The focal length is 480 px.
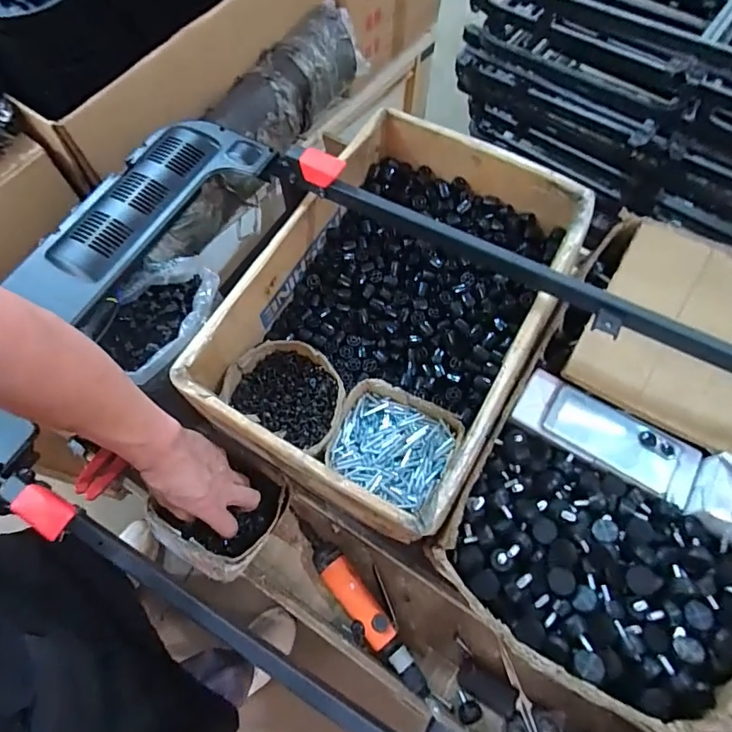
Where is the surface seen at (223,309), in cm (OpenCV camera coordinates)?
(-17.6, -7.0, 59.0)

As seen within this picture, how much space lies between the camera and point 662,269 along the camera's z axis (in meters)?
0.673

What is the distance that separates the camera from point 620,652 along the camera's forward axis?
1.695 feet

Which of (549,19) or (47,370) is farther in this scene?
(549,19)

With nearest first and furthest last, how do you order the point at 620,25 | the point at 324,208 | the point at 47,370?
the point at 47,370
the point at 324,208
the point at 620,25

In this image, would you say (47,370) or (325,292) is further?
(325,292)

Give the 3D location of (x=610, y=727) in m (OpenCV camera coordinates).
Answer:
(0.294, 0.436, 0.613)

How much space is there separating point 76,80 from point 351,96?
55.0 cm

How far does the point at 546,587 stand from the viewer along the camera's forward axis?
0.542m

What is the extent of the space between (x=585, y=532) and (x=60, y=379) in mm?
553

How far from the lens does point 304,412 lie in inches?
25.92

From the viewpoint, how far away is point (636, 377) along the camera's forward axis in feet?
2.071

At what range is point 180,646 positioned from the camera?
3.809 feet

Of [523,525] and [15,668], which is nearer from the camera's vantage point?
[15,668]

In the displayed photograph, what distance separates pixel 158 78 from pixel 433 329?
0.538m

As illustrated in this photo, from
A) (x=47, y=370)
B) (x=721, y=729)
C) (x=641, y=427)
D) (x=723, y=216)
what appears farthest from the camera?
(x=723, y=216)

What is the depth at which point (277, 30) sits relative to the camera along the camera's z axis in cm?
75.7

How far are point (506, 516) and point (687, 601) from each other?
193 millimetres

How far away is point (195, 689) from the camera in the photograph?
0.878 m

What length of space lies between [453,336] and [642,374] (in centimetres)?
24.3

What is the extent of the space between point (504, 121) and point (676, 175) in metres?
0.434

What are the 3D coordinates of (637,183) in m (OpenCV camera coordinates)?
(0.639, -0.432, 1.146)

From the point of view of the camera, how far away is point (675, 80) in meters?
0.972
